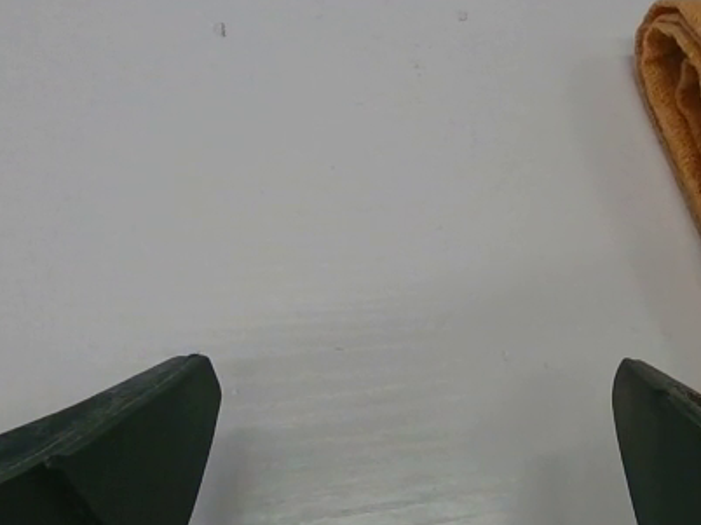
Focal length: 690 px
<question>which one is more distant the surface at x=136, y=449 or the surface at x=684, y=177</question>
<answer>surface at x=684, y=177</answer>
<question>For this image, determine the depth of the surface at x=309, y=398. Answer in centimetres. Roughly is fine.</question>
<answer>19</answer>
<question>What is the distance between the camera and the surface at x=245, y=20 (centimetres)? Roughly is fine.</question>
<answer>26</answer>
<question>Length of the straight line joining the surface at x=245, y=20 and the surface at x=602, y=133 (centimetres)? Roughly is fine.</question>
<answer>14</answer>
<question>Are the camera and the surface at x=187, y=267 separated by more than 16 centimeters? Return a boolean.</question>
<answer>True</answer>
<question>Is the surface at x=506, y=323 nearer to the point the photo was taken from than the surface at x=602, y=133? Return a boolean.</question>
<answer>True</answer>
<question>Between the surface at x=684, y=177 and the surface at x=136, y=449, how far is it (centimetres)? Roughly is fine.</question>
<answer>19</answer>
